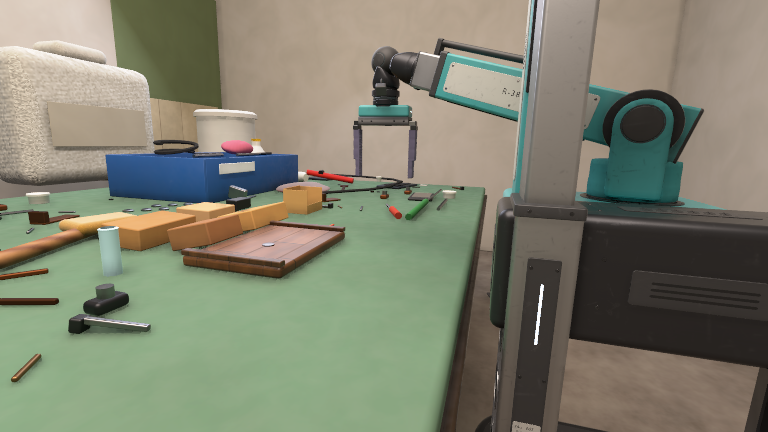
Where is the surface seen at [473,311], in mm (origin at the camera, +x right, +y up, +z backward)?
(555, -593, -2308)

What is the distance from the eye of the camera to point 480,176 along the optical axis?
138.15 inches

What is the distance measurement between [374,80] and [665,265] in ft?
2.282

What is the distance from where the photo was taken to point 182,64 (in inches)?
141.37

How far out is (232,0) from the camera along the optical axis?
3894 millimetres

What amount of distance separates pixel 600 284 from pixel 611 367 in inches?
64.70

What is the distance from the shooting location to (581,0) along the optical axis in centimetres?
42.1

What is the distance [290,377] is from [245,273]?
1.220 feet

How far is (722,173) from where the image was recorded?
2.230 m

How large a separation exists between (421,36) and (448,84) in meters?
2.991

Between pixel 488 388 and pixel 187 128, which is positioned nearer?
pixel 488 388

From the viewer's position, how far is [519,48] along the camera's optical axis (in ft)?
10.589

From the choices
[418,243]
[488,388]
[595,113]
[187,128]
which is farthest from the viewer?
[187,128]

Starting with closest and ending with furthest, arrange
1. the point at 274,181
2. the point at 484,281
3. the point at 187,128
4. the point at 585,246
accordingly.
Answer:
the point at 585,246
the point at 274,181
the point at 484,281
the point at 187,128

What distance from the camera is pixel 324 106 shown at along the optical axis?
3818mm

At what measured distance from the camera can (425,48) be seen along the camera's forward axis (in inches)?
135.56

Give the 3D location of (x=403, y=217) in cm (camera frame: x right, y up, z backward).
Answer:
(7.3, -0.6, -138.9)

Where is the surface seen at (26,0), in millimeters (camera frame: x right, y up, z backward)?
(-2295, 1383, -2387)

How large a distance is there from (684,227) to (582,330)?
0.557 ft

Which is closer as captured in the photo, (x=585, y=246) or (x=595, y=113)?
(x=585, y=246)

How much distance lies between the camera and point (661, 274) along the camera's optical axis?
44.2 cm

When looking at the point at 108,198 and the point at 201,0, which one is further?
the point at 201,0

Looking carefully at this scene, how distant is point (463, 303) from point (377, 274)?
185 millimetres
